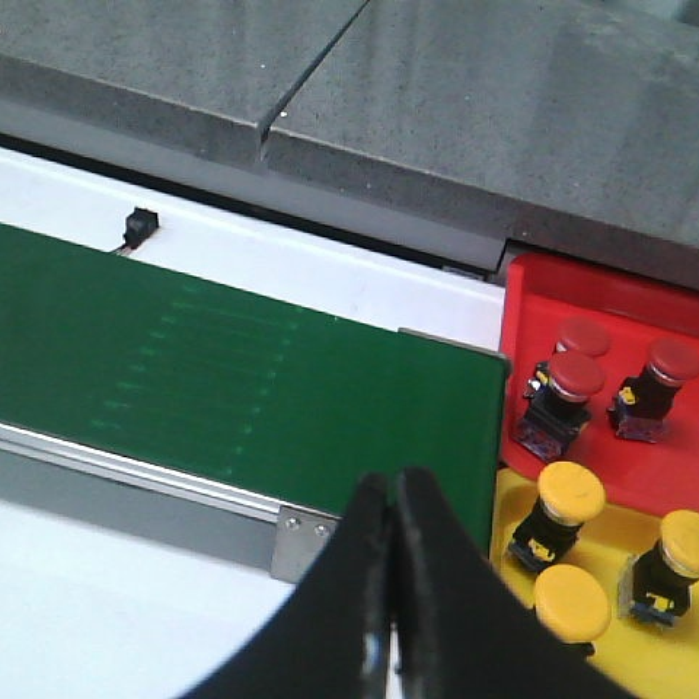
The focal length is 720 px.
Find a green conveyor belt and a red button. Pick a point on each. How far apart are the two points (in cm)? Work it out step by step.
Green conveyor belt: at (101, 350), depth ≈ 41.8 cm
Red button: at (577, 374), depth ≈ 46.4 cm
Offset in the image plane ≈ 28.9 cm
Depth offset = 46.4 - 41.8 = 4.6 cm
Straight-line distance = √(offset in the image plane² + depth offset²) = √(28.9² + 4.6²) = 29.3 cm
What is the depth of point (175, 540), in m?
0.416
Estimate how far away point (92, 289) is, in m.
0.454
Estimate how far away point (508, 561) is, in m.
0.444
